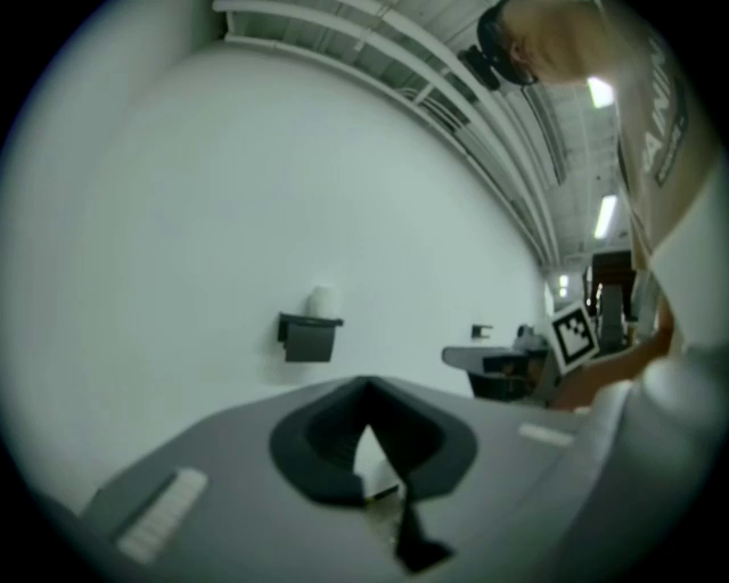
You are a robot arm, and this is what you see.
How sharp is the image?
Soft and somewhat blurry

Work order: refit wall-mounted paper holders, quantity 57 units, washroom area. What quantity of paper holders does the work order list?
57 units

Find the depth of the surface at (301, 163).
roughly 52.3 centimeters

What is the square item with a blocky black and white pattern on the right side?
It is a printed fiducial marker, like an ArUco or AprilTag.

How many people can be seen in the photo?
One person

